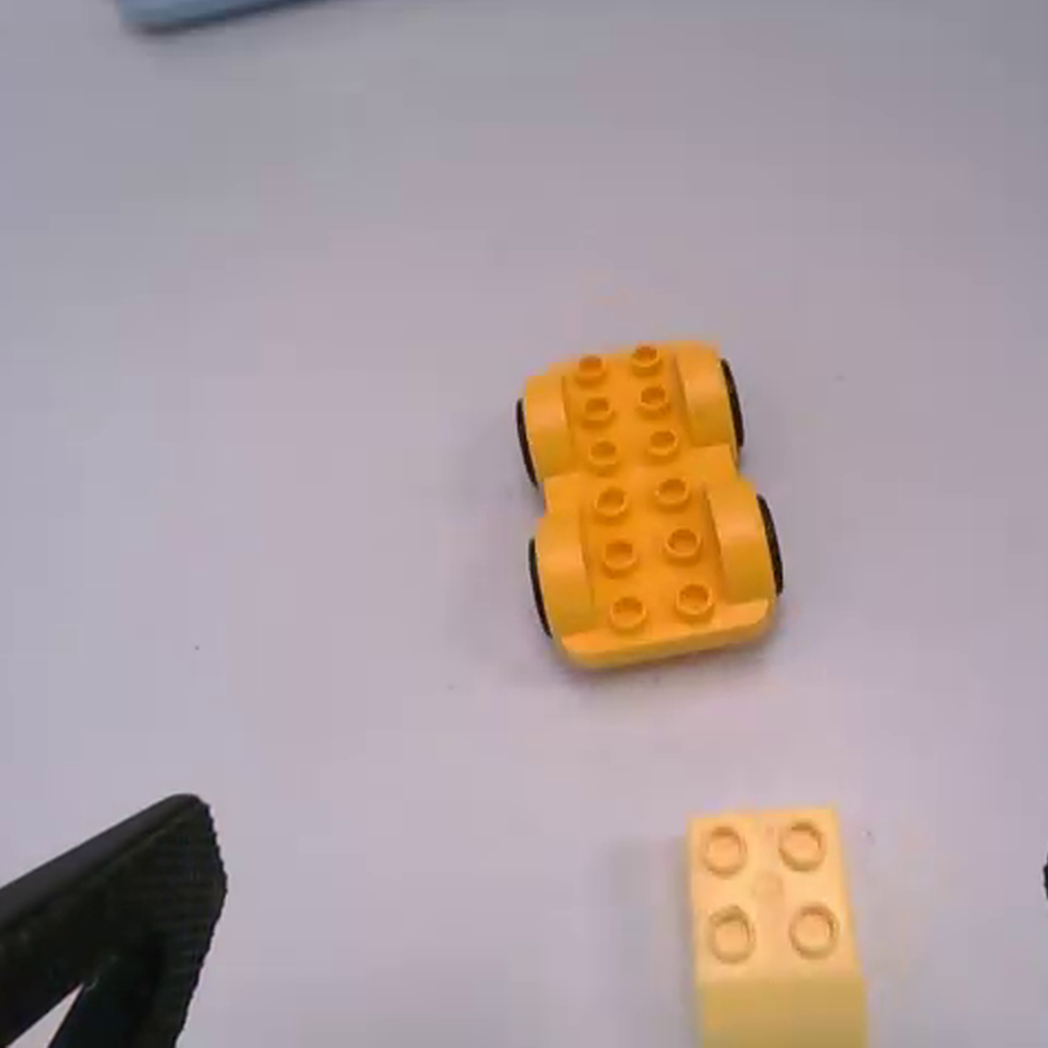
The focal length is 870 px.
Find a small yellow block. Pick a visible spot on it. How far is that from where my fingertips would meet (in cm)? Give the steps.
Where the fingertips would meet: pixel (638, 839), depth ≈ 9.5 cm
Small yellow block: pixel (779, 936), depth ≈ 17.3 cm
Forward = object depth − fingertip depth = 17.3 − 9.5 = 7.8 cm
Right of the fingertips ≈ 2.9 cm
Down from the fingertips ≈ 4.8 cm
Distance = √(forward² + right² + down²) = √(7.8² + 2.9² + 4.8²) = 9.6 cm
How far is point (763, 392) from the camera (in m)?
0.271
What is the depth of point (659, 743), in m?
0.217
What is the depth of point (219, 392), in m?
0.300
